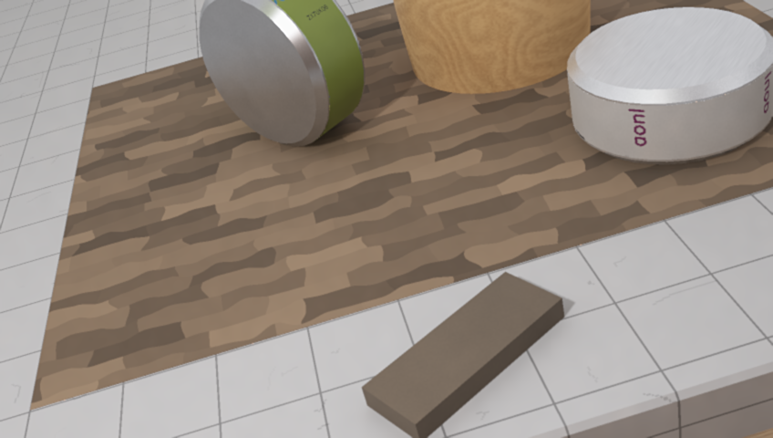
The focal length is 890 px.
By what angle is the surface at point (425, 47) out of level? 86°
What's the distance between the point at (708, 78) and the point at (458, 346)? 15.1 cm
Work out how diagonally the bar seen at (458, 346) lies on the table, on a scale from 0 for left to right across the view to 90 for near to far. 42°
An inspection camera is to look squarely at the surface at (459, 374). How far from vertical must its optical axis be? 0°
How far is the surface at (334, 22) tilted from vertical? 26°
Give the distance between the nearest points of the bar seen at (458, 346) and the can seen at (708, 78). 8.8 cm
